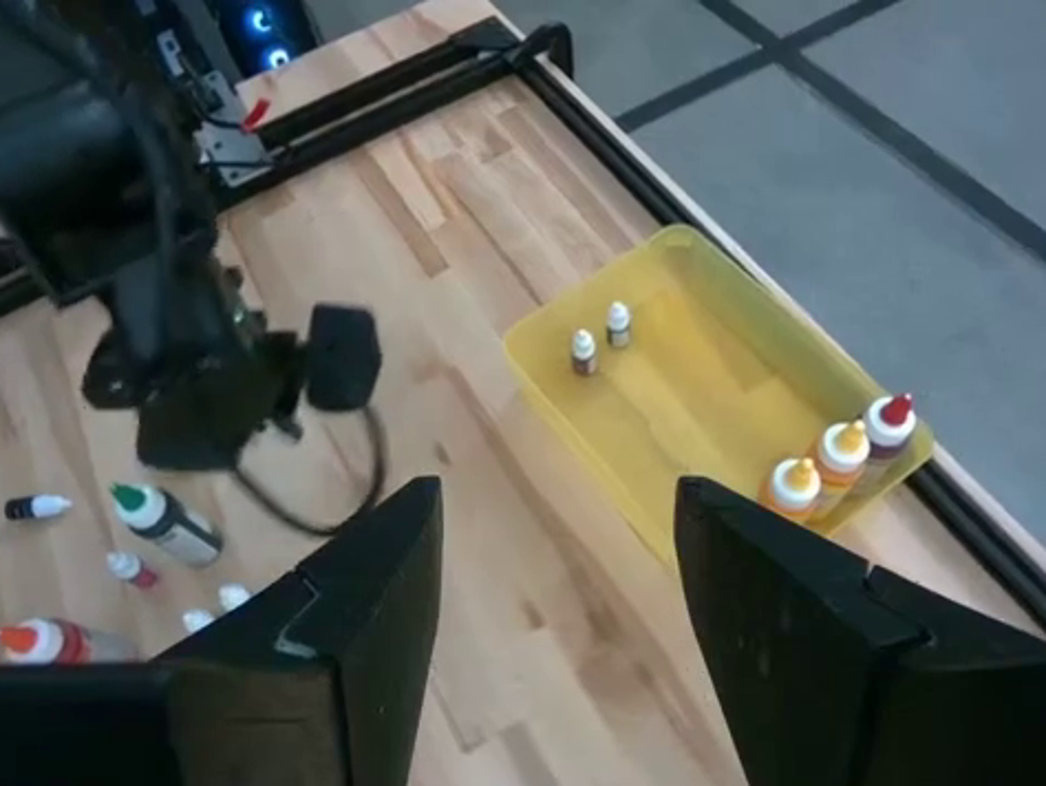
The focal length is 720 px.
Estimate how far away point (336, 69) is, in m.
0.822
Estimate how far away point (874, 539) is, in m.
0.498
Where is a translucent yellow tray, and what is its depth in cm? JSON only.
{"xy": [718, 396], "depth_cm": 56.8}
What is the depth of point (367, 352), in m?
0.434
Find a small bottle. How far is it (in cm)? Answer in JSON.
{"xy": [153, 515], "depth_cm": 47.5}
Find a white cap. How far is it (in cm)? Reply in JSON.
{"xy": [621, 316], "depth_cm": 56.8}
